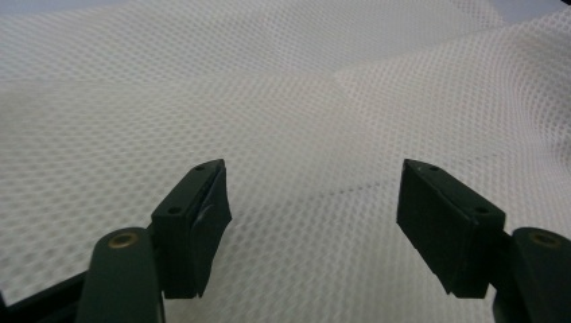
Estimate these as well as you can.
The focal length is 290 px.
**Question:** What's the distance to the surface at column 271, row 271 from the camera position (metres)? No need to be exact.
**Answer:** 0.13 metres.

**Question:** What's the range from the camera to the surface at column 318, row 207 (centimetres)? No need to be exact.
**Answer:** 15 centimetres.

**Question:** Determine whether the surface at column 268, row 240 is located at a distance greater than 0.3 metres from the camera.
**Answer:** No.

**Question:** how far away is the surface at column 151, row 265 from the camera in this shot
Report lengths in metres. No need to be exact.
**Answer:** 0.06 metres.

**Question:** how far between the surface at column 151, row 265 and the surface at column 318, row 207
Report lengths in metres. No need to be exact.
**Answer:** 0.10 metres.

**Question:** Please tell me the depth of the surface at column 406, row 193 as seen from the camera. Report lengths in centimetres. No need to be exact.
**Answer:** 10 centimetres.

